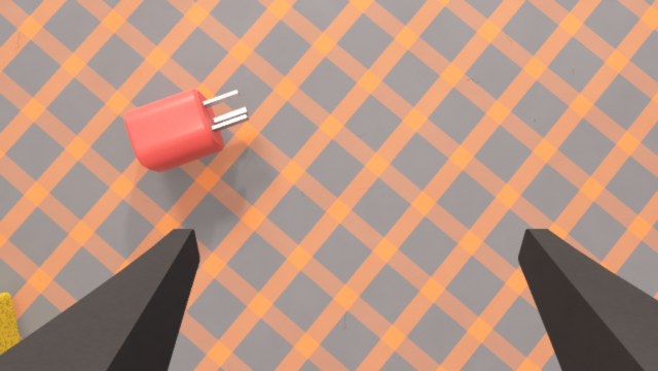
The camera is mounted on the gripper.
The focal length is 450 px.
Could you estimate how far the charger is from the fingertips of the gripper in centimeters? 12.5cm
